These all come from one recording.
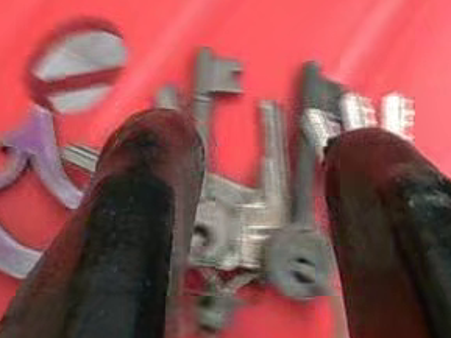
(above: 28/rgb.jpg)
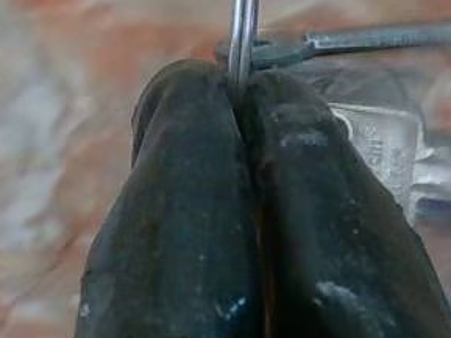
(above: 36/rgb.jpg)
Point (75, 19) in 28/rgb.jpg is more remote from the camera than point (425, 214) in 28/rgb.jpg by 4.5 in.
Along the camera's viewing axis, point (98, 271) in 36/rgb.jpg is 2.4 in out.
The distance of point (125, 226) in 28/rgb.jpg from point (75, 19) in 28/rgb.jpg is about 5.3 in.
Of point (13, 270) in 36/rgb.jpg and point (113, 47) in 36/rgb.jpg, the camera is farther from point (13, 270) in 36/rgb.jpg.
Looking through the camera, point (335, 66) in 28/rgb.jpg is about 6.8 in away.
